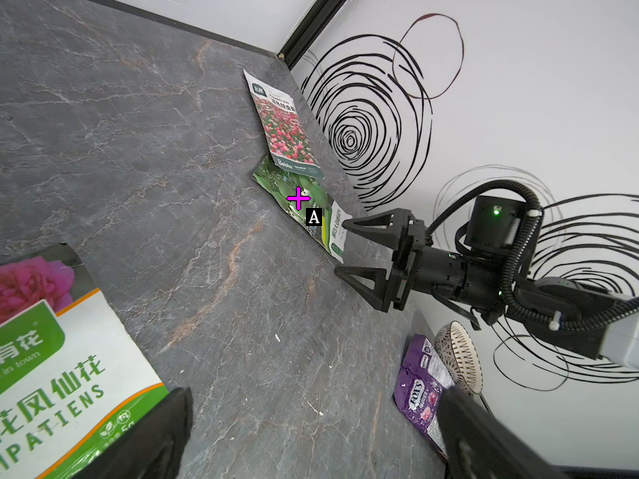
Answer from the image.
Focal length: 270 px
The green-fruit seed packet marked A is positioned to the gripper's left.
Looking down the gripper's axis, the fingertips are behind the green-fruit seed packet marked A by 0.32 metres.
